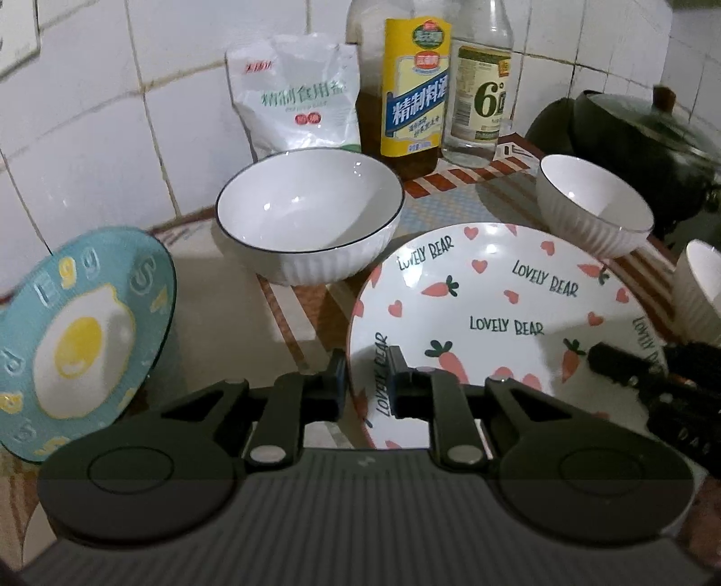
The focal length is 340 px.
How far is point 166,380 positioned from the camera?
0.568 ft

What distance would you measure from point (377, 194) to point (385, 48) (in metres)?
0.128

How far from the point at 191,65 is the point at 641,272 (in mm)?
447

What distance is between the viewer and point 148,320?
0.195 m

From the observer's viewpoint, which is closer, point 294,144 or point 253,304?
point 253,304

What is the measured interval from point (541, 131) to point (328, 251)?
18.07 inches

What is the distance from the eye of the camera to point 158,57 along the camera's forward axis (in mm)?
188

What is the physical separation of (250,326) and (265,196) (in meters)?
0.094

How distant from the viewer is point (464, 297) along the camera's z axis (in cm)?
21.3

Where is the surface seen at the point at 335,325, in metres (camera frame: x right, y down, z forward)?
(-0.017, 0.029, 0.206)

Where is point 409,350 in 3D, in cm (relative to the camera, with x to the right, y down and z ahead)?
(2.6, 4.1, 18.5)

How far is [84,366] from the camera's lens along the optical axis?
16.8 cm

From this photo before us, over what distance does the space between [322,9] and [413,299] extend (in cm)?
25.8

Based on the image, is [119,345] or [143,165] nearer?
[119,345]

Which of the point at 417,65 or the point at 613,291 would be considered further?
the point at 417,65

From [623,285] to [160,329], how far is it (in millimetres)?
305

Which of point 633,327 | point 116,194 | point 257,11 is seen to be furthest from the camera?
point 116,194

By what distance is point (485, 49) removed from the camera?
0.256m

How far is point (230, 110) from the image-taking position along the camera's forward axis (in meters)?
0.255

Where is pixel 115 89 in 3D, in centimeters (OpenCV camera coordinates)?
(-20.0, -15.2, 18.4)

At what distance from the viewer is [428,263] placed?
0.215 meters

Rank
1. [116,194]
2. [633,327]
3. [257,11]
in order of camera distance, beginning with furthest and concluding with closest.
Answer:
[116,194], [257,11], [633,327]

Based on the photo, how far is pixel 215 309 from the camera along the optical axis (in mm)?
213
